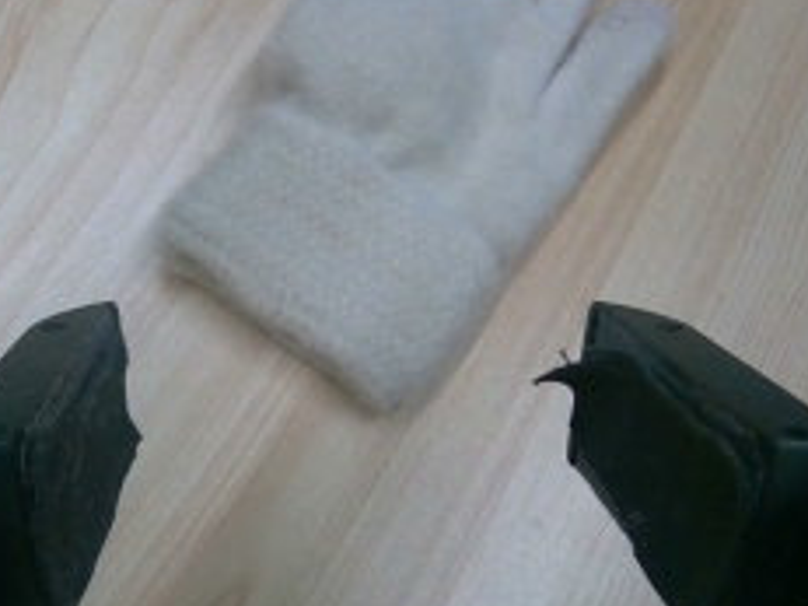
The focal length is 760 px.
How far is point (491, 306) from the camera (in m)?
0.20
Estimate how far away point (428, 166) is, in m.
0.20
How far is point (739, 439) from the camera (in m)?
0.07
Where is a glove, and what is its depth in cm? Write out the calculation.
Location: (376, 201)
Edge pixels: (279, 32), (550, 217)
Span in the image = √((550 − 279)² + (217 − 32)²) = 328 px
Real span ≈ 8.7 cm
Depth = focal length × real span ÷ span in the image = 760 × 8.7 ÷ 328 = 20.2 cm
